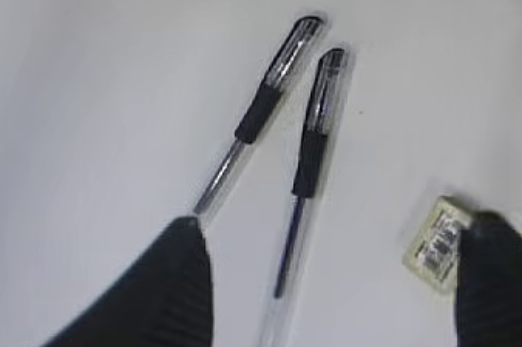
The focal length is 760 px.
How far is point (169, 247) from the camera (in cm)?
10.4
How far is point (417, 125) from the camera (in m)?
0.33
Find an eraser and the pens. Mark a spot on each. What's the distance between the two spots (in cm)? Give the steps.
Eraser: pixel (437, 239), depth ≈ 30.4 cm
Pens: pixel (303, 185), depth ≈ 33.9 cm
Gap in the image plane ≈ 5.8 cm
Depth gap = 33.9 - 30.4 = 3.5 cm
Straight-line distance = √(gap in the image plane² + depth gap²) = √(5.8² + 3.5²) = 6.8 cm
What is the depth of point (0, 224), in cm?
45.3
